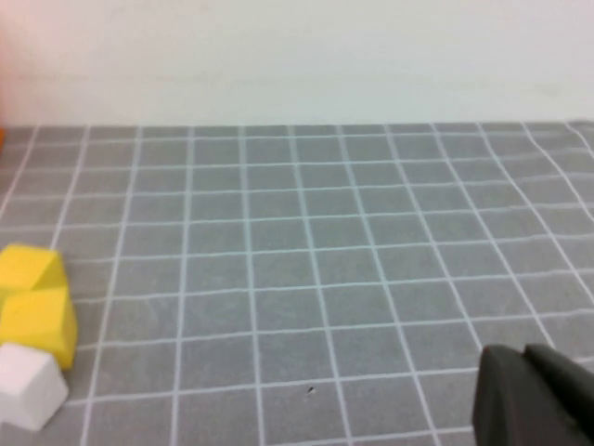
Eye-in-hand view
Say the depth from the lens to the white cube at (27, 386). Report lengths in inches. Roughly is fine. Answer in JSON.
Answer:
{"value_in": 12}
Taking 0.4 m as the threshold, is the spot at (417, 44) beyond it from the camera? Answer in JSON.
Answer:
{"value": true}
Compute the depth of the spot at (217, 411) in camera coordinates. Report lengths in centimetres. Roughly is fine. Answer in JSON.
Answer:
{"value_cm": 34}
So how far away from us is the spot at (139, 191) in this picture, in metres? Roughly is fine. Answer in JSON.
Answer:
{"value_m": 0.49}
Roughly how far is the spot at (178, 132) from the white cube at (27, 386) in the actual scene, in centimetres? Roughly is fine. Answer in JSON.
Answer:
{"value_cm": 32}
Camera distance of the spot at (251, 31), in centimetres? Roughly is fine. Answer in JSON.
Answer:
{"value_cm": 52}
